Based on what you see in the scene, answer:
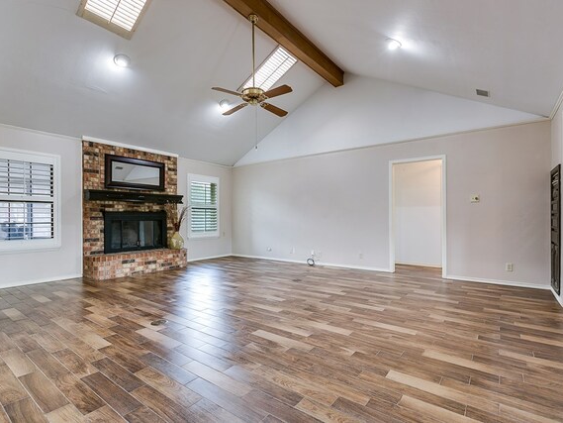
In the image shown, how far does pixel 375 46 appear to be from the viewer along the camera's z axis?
13.9ft

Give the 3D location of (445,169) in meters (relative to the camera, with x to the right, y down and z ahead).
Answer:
(2.95, -0.75, 5.33)

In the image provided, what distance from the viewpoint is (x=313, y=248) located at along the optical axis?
6.92 meters

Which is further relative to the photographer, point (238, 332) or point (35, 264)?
point (35, 264)

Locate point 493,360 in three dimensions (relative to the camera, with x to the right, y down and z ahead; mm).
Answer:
(1669, 1171, 2344)

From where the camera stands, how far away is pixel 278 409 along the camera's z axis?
5.79ft

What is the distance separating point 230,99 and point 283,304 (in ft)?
13.9

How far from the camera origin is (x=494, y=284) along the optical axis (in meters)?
4.81

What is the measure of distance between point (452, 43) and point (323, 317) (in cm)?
338

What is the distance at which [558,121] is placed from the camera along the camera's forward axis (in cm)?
399

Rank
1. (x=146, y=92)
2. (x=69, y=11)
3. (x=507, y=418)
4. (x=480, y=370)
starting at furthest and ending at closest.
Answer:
(x=146, y=92) > (x=69, y=11) > (x=480, y=370) > (x=507, y=418)

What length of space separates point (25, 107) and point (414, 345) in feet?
20.3

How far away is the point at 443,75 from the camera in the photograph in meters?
4.33

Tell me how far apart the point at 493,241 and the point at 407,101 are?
2916mm

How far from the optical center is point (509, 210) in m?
4.76

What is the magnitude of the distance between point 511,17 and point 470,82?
1.85 metres

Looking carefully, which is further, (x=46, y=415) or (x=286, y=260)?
(x=286, y=260)

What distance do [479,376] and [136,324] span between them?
10.2 ft

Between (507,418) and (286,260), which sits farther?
(286,260)

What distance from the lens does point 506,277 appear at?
479 cm

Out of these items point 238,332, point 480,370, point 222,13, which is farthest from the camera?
point 222,13

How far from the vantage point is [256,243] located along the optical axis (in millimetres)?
8022

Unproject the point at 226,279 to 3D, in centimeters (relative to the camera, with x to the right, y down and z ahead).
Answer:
(-100, 122, 531)
